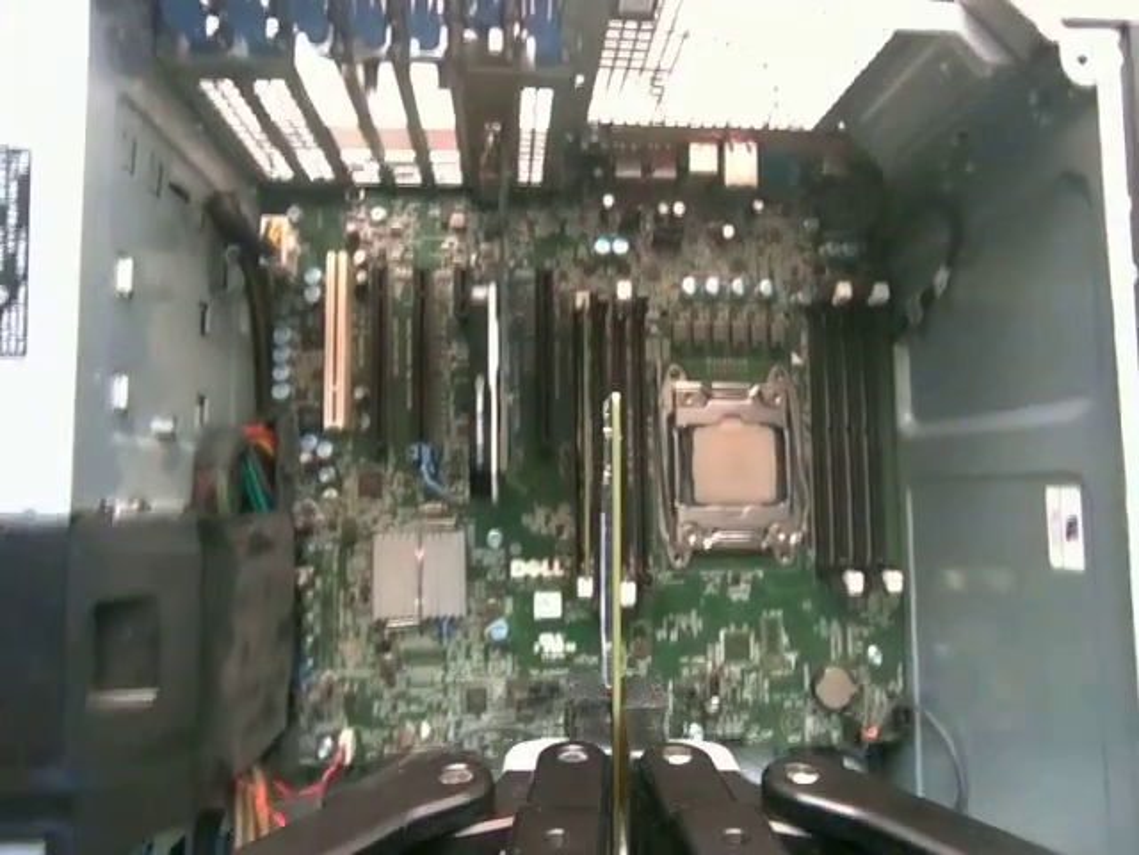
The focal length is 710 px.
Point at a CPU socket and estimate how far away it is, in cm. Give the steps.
Pixel: (734, 480)
Endpoints: (730, 383), (736, 551)
Size in pixels = sqrt((736 - 730)^2 + (551 - 383)^2) = 168 px
True size: about 8.5 cm
Depth = focal length * true size / size in pixels = 710 * 8.5 / 168 = 35.9 cm
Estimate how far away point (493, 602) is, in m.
0.35
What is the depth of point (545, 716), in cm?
34.8
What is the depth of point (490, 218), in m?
0.36
